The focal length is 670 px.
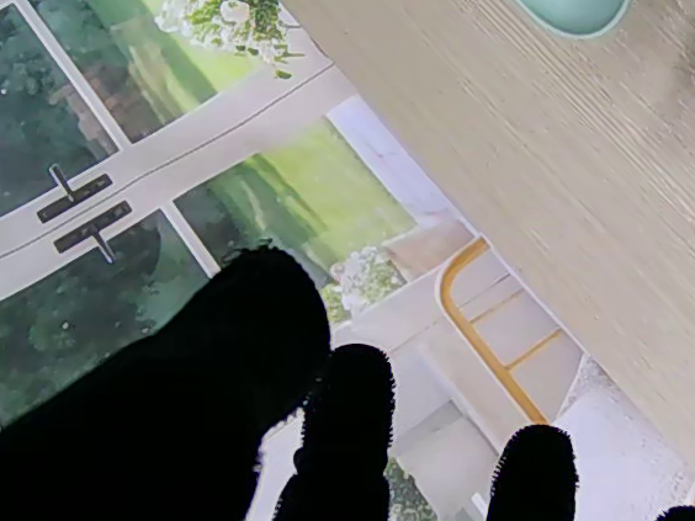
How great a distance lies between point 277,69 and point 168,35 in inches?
5.03

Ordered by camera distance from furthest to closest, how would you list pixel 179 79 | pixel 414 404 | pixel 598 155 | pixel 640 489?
pixel 179 79 > pixel 414 404 > pixel 640 489 > pixel 598 155

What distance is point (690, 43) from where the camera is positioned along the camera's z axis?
0.777 ft

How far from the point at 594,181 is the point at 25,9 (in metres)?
0.698

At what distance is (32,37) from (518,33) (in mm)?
633

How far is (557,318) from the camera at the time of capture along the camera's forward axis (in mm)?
450

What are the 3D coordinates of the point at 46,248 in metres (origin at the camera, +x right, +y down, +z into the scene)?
(-0.294, -0.011, 0.699)

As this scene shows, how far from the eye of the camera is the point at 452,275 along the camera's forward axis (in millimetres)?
612

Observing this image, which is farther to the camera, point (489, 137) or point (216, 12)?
point (216, 12)

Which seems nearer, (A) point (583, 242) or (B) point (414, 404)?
(A) point (583, 242)

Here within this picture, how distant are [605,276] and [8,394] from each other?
0.551m

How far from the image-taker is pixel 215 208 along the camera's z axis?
696 millimetres

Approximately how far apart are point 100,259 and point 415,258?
0.311 m

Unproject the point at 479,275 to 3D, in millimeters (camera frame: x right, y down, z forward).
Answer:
(126, 14, 620)

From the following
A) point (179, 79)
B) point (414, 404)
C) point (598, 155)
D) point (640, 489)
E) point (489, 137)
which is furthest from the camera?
point (179, 79)

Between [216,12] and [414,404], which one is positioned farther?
[216,12]

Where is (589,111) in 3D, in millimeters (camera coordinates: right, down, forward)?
(113, -69, 306)

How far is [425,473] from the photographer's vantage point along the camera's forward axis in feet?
1.871

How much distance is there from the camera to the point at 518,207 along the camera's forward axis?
1.361 ft

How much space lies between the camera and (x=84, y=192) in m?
0.715

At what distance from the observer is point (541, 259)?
425mm

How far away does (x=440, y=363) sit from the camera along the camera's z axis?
606 mm

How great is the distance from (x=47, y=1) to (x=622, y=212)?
707 millimetres
